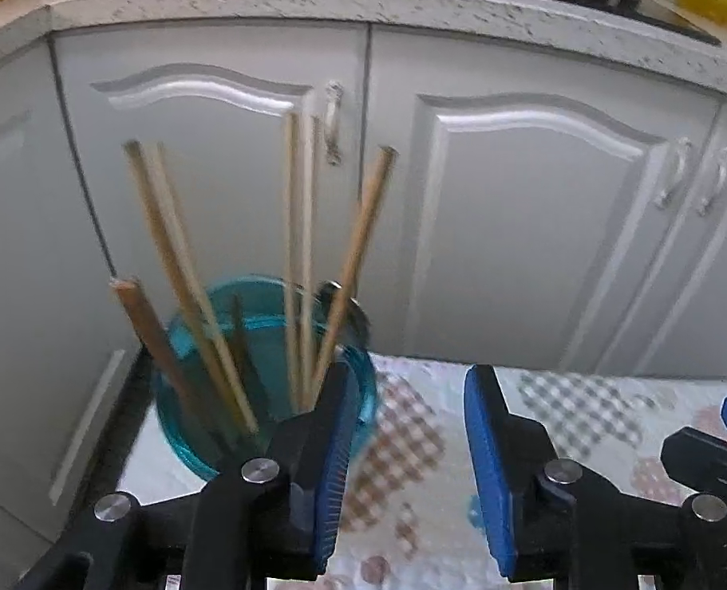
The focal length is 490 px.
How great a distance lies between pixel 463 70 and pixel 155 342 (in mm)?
458

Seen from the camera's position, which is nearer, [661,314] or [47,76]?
[47,76]

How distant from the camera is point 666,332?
0.76 meters

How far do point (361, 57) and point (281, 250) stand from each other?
0.33 metres

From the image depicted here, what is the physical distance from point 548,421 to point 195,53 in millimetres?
559

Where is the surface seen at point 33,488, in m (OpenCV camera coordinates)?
(-0.531, 0.314, 0.614)

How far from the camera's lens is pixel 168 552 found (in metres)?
0.07

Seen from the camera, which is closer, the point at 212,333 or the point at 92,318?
the point at 212,333

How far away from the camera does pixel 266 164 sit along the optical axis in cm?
63.3

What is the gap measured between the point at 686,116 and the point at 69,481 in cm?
109.5

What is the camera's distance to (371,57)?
0.51m

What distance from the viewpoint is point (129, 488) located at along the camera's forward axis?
328 millimetres

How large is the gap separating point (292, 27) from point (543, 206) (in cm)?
39.3

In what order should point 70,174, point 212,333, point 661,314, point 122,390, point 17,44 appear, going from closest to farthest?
point 212,333, point 17,44, point 70,174, point 661,314, point 122,390

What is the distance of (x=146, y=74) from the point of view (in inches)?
21.86

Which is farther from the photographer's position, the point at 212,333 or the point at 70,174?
the point at 70,174

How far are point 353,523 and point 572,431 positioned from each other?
0.19 meters

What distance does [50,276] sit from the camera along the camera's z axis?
654 millimetres

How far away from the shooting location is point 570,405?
39.1 cm

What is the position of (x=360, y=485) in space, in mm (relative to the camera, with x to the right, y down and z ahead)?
(-4, 140, 343)

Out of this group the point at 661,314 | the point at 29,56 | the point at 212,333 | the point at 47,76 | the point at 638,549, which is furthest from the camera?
the point at 661,314

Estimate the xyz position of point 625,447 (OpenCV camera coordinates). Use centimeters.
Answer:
(21.7, 13.3, 35.9)

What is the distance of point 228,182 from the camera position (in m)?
0.66
